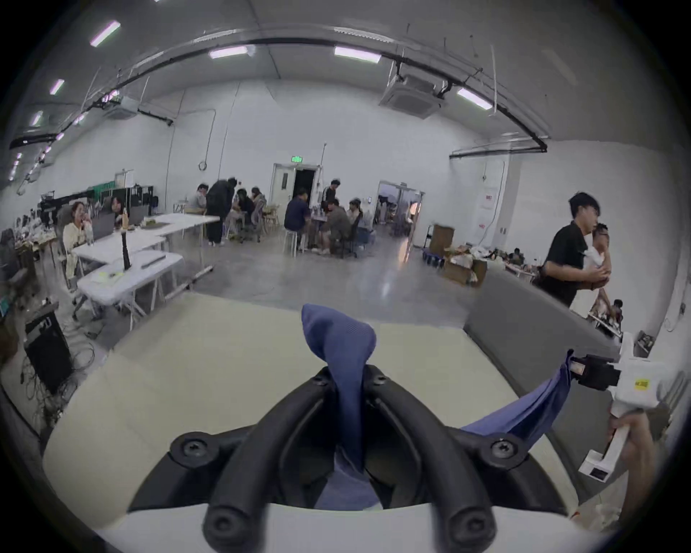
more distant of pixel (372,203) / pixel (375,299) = pixel (372,203)
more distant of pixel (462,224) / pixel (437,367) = pixel (462,224)
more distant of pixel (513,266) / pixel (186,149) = pixel (186,149)
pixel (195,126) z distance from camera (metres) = 4.65
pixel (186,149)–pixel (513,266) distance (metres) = 10.65
